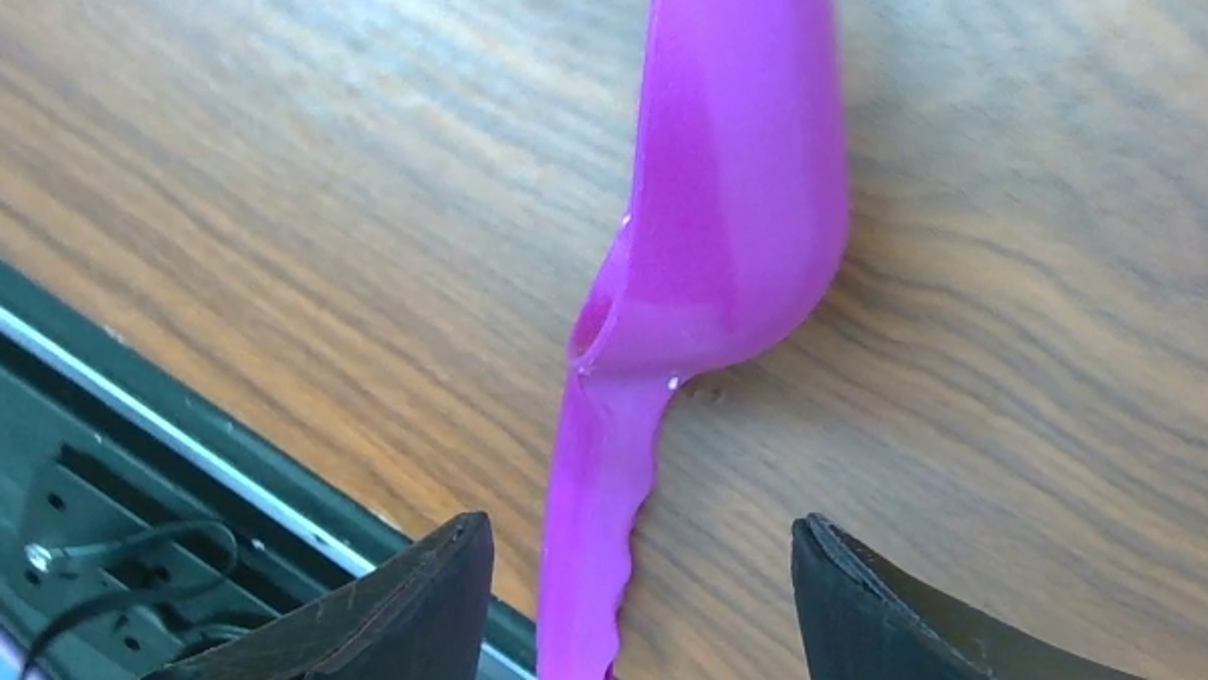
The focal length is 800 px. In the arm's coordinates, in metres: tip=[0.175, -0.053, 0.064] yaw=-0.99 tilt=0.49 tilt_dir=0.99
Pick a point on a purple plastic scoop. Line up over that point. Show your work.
Purple plastic scoop: pixel (725, 251)
Going straight down, the gripper lands at: (689, 407)
Offset right in the image ~ 0.013 m
Offset up in the image ~ 0.051 m
Image right, in the arm's axes = (cos(yaw), sin(yaw)) = (cos(-0.99), sin(-0.99)) = (0.549, -0.836)
Image up, in the arm's axes = (-sin(yaw), cos(yaw)) = (0.836, 0.549)
Move = offset right * image right + offset up * image up = 0.013 * (0.549, -0.836) + 0.051 * (0.836, 0.549) = (0.050, 0.017) m
Target = tip + move = (0.175, -0.053) + (0.050, 0.017) = (0.225, -0.036) m
Length of the move = sqrt(0.050**2 + 0.017**2) = 0.053 m
Lined up before the move (within 0.02 m)? 0.053 >= 0.02, so no
